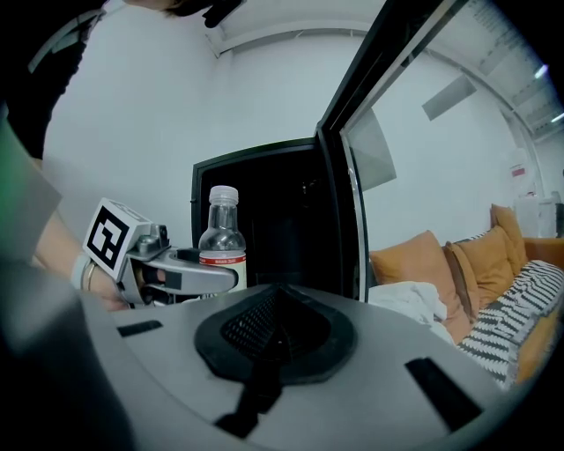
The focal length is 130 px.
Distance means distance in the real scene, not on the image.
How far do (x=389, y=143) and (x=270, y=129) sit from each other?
65.1cm

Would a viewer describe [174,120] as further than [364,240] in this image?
Yes

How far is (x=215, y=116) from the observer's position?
699 mm

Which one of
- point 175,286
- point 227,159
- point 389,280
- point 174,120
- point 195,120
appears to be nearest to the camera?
point 175,286

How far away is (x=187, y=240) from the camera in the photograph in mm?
613

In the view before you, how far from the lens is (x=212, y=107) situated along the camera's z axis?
705 millimetres

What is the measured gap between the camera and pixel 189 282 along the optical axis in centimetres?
11.3

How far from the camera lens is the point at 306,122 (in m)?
0.626

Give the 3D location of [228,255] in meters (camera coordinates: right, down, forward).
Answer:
(-0.065, 0.040, 0.153)

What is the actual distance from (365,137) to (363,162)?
3.8 centimetres

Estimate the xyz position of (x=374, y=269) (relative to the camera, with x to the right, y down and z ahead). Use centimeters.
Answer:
(36.4, 18.6, 44.6)

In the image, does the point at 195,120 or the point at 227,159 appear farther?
the point at 195,120

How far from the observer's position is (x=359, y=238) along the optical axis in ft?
0.615

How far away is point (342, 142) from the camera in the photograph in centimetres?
19.9

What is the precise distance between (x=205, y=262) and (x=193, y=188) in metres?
0.274

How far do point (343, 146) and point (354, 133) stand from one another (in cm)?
2.9

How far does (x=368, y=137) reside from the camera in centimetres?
15.5
